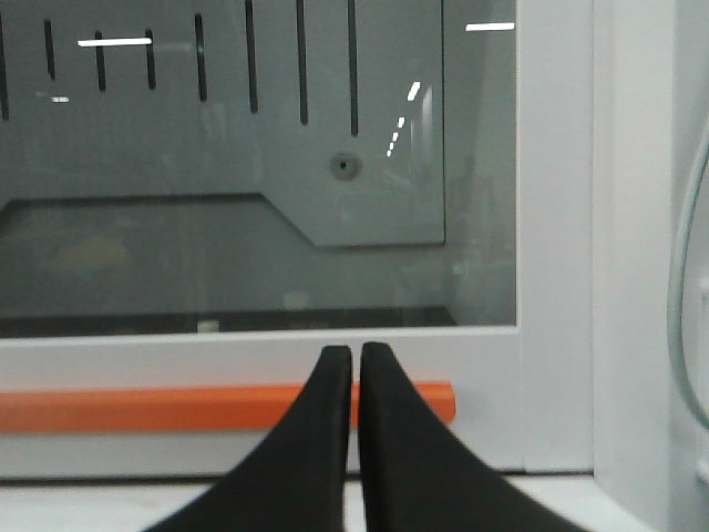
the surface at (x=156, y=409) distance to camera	41.6 centimeters
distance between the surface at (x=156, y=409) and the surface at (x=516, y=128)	35.2 centimeters
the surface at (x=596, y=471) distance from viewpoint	43.2 centimeters
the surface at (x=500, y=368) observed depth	43.2 centimeters
